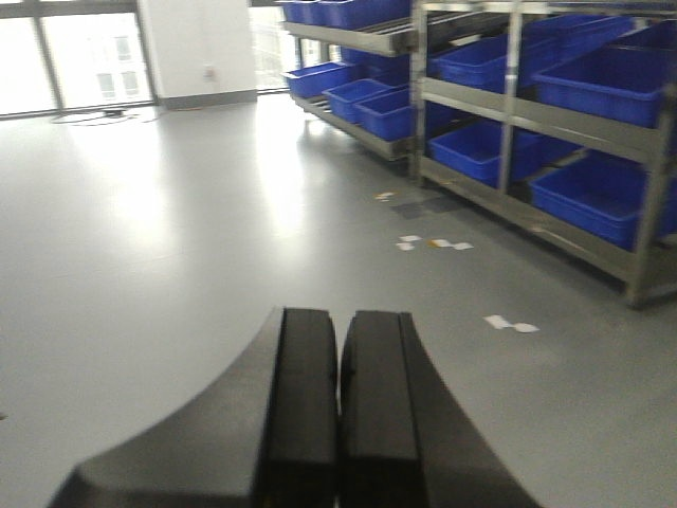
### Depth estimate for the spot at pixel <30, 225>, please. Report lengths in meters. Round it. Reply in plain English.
That's 2.4 m.

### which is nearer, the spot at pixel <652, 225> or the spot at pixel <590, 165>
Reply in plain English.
The closer one is the spot at pixel <652, 225>.

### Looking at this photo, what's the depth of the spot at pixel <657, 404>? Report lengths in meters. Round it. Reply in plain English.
Estimated at 1.3 m.

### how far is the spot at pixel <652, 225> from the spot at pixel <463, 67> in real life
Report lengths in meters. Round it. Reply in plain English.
It's about 1.0 m.

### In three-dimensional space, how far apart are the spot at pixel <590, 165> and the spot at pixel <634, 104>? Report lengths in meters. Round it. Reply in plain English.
Approximately 0.6 m.

